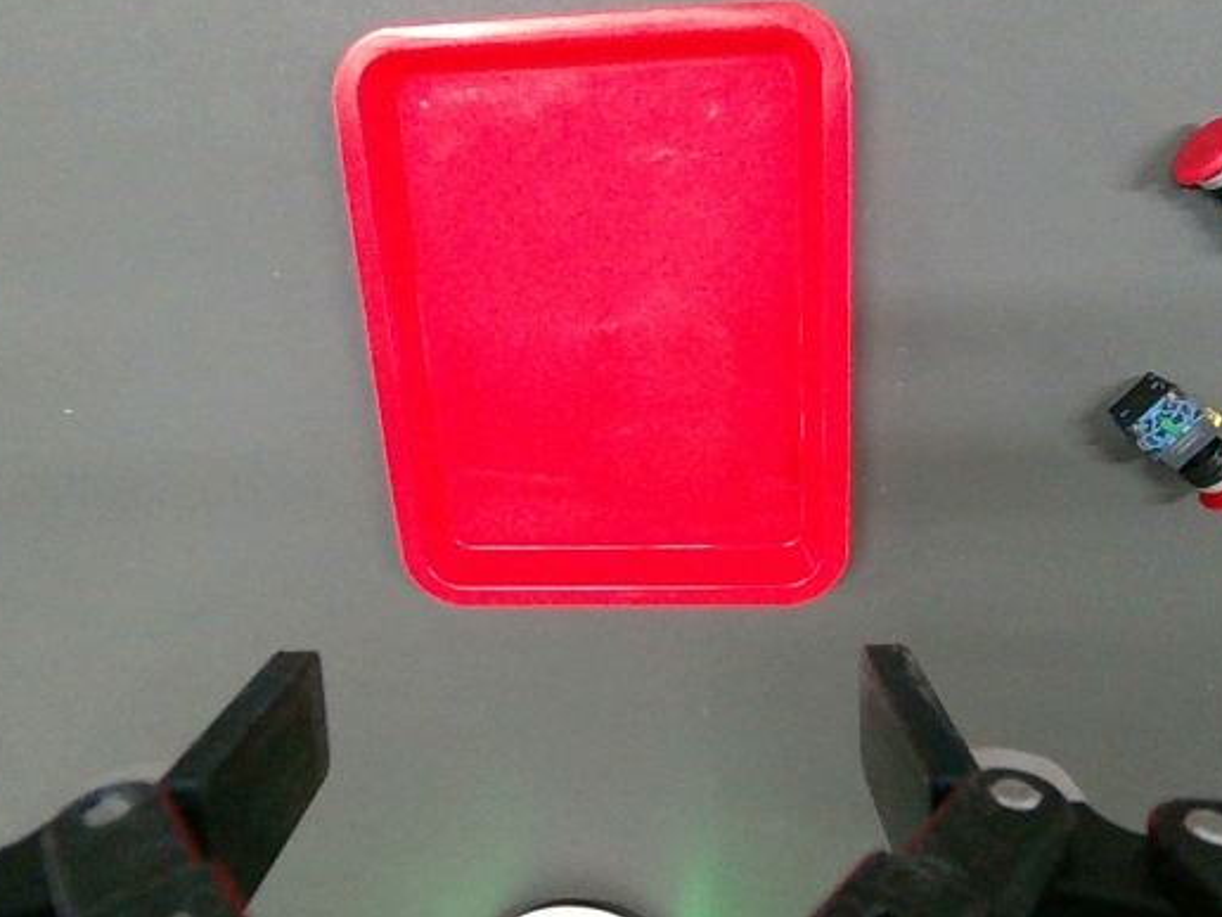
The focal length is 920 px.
1. I'm about to grab the red tray. How wide is it? Give it in inches. A rough figure will do.
Around 10 inches across.
2. Estimate how far from the lens the red-capped button at pixel <1211, 148> is. Give it in inches. A rough figure will do.
Depth: 18 inches.
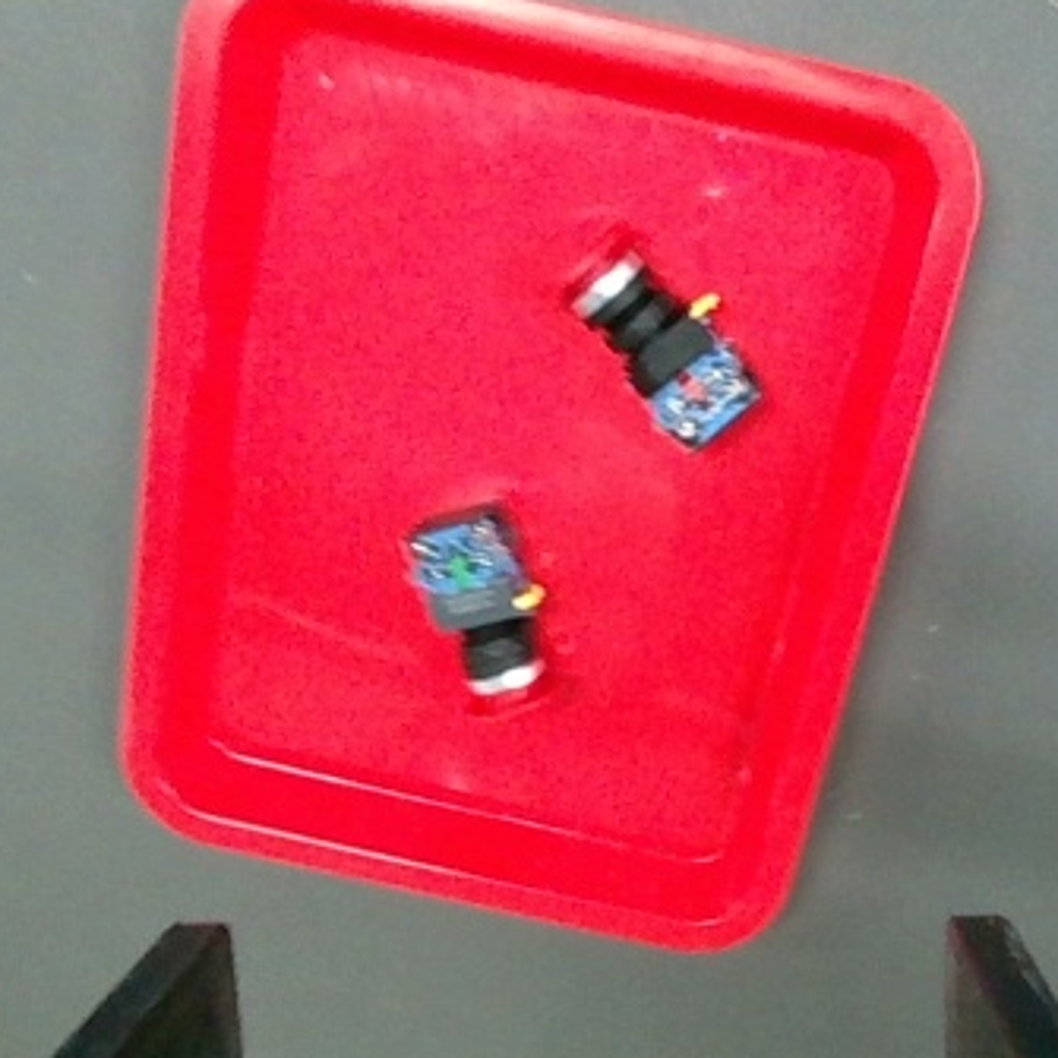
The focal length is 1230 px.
3. Estimate how far from the lens the red tray is. Give it in inches. A rough figure will do.
Depth: 17 inches.
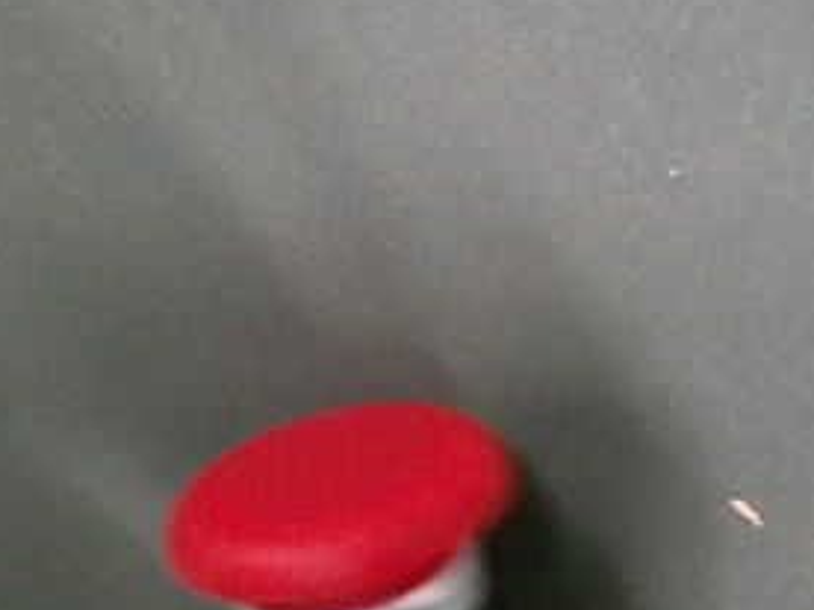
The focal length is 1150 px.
4. Estimate how far from the lens the red-capped button is. Give it in inches. A rough figure will do.
Depth: 5 inches.
